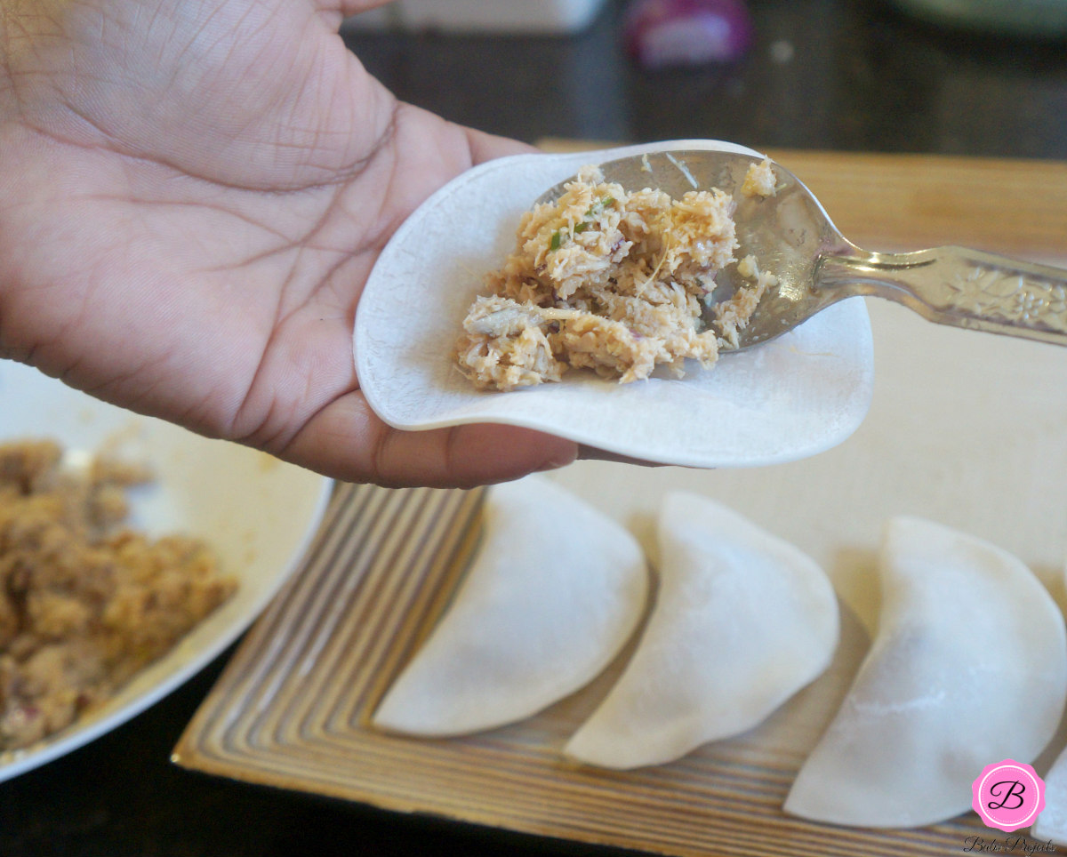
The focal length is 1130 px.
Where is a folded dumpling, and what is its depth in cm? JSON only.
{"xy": [523, 615], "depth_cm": 25.5}
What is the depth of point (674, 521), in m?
0.262
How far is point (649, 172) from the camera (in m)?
0.214
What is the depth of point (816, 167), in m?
0.338
